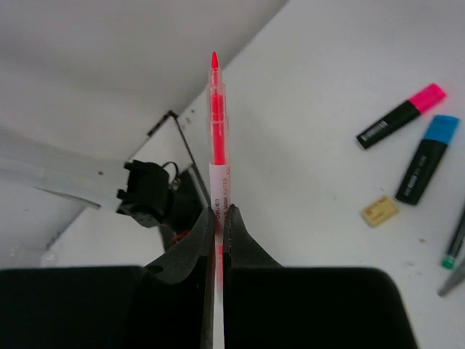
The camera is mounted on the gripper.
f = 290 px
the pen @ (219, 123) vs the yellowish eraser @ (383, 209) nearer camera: The pen
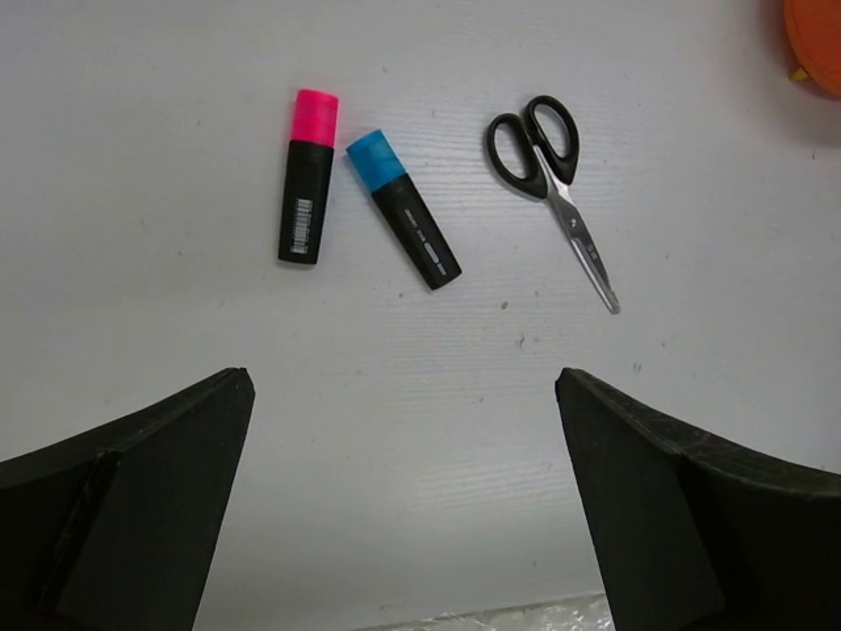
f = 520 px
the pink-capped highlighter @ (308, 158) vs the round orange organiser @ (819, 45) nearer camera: The pink-capped highlighter
